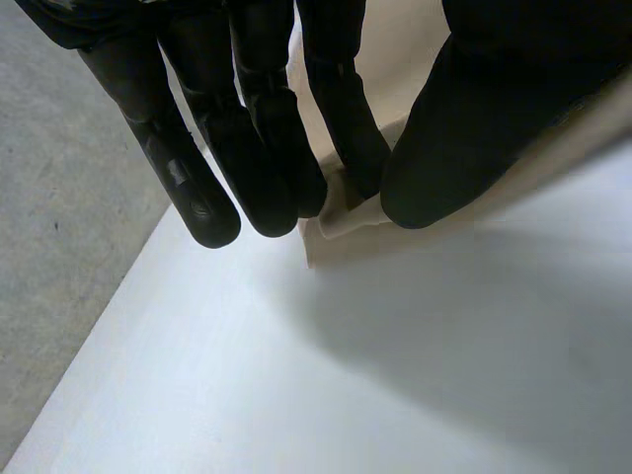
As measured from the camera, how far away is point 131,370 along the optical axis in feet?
1.05

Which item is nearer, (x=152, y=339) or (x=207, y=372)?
(x=207, y=372)

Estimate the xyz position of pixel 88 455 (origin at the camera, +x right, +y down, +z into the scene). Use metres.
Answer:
(-0.176, 0.166, 0.296)

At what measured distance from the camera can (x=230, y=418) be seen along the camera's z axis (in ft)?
0.64

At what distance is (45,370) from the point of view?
479 mm

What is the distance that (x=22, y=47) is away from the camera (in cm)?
43.3

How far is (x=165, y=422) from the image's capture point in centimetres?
23.8

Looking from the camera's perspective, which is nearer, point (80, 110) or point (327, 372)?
point (327, 372)

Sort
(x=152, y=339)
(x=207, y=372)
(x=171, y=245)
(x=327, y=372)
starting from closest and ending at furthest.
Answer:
1. (x=327, y=372)
2. (x=207, y=372)
3. (x=152, y=339)
4. (x=171, y=245)

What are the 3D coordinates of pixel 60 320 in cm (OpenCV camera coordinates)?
(-32.1, 10.1, 48.2)

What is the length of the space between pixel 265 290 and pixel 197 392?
0.07m

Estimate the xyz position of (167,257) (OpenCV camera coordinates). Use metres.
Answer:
(-0.163, 0.018, 0.423)

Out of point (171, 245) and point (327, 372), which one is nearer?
point (327, 372)

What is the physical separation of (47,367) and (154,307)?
239 mm

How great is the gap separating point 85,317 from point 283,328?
40.9cm

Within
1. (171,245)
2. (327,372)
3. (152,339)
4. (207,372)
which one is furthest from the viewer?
(171,245)

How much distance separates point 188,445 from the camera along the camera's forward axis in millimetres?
208

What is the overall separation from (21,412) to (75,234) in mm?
225

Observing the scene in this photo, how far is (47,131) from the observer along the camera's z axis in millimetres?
454

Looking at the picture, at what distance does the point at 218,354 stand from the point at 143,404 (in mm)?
85

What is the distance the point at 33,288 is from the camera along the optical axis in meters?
0.46

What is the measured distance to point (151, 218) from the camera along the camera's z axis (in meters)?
0.53

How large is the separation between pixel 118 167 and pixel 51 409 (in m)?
0.30
